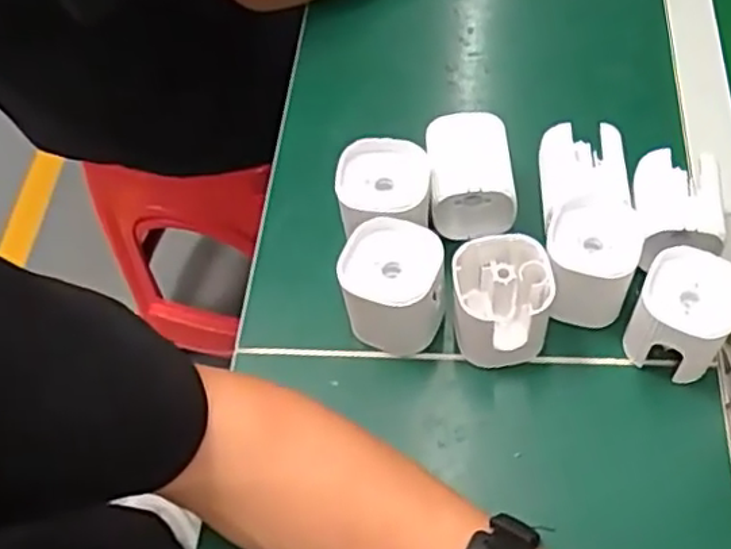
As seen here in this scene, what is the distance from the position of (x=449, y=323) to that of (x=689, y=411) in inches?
6.14

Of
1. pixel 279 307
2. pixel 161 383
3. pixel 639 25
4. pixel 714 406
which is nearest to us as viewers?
pixel 161 383

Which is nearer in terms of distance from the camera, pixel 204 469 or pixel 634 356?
pixel 204 469

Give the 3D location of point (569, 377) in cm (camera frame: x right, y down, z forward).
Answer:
(12.7, 6.4, 45.4)

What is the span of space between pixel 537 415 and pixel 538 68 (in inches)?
11.62

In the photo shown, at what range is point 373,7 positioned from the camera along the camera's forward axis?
64.1cm

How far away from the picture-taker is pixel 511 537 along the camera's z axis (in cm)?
34.9

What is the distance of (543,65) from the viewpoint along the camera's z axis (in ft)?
1.97

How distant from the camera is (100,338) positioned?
35.8 cm

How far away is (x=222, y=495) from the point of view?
37.5cm

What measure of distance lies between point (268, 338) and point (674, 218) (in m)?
0.26

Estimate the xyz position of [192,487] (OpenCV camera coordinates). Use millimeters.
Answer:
(-80, 102, 378)

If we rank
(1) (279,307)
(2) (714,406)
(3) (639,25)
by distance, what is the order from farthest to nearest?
(3) (639,25) > (1) (279,307) > (2) (714,406)

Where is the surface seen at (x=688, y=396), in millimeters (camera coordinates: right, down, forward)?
(196, 74, 432)

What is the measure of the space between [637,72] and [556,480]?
336 millimetres

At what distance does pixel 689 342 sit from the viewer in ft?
1.32

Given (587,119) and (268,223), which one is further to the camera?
(587,119)

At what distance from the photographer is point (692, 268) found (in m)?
0.41

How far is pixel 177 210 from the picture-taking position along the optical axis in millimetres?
995

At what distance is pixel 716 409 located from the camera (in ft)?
1.39

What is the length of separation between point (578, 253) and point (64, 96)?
21.22 inches

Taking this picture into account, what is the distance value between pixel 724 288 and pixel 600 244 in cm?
7.6

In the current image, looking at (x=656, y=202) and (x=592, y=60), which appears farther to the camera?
(x=592, y=60)
